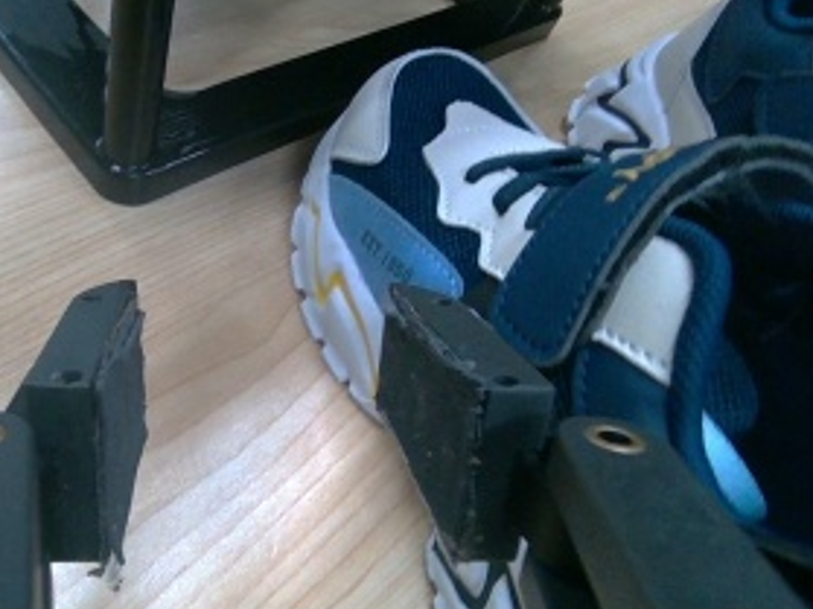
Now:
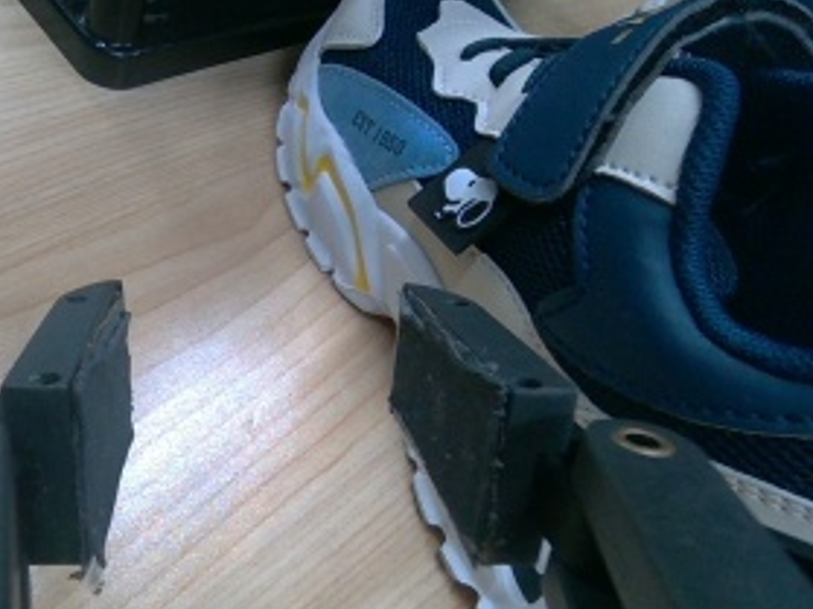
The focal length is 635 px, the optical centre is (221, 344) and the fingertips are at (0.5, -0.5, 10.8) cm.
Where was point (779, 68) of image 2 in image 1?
[787, 202]
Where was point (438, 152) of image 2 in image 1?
[443, 286]
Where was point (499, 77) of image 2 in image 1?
[503, 205]
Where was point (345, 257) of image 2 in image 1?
[360, 372]
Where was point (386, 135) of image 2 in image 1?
[393, 260]
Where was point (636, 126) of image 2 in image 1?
[631, 295]
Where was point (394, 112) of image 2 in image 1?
[401, 238]
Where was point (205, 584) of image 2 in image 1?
out of view
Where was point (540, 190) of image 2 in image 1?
[538, 354]
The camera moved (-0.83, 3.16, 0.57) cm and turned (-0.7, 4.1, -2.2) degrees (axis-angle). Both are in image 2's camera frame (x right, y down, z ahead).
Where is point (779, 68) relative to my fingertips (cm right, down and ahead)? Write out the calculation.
In image 1: (787, 202)
Lens distortion: small
With the camera's turn undone = (787, 202) rotated by (0.7, -4.1, 2.2) degrees = (716, 222)
Disparity in y = 222 - 68 = 154 px
Pixels from centre = 222 - 344 = -122 px
Depth = (focal length * move down - pixels from centre * move ahead) / disparity = (635 * 3.16 - (-122) * 0.57) / 154 = (2006.6 - (-69.54)) / 154 = 2076.14 / 154 = 13.5 cm
Right of the camera = (x - centre x) * depth / focal length = (779 - 221) * 13.5 / 635 = 11.9 cm
Down from the camera = (y - centre y) * depth / focal length = (68 - 344) * 13.5 / 635 = -5.9 cm
From the fingertips = (right, down, depth) - fingertips = (11.9, -5.9, 13.5) - (0.5, -0.5, 10.8) = (11.4, -5.4, 2.7) cm
If I closed now, would that point be between the fingertips? no
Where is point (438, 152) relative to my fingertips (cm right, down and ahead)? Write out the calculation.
In image 1: (443, 286)
Lens distortion: small
With the camera's turn undone = (443, 286) rotated by (0.7, -4.1, 2.2) degrees = (396, 287)
Disparity in y = 287 - 152 = 135 px
Pixels from centre = 287 - 344 = -57 px
Depth = (focal length * move down - pixels from centre * move ahead) / disparity = (635 * 3.16 - (-57) * 0.57) / 135 = (2006.6 - (-32.49)) / 135 = 2039.09 / 135 = 15.1 cm
Right of the camera = (x - centre x) * depth / focal length = (438 - 221) * 15.1 / 635 = 5.2 cm
Down from the camera = (y - centre y) * depth / focal length = (152 - 344) * 15.1 / 635 = -4.6 cm
From the fingertips = (right, down, depth) - fingertips = (5.2, -4.6, 15.1) - (0.5, -0.5, 10.8) = (4.7, -4.1, 4.3) cm
If I closed now, would that point be between the fingertips? no
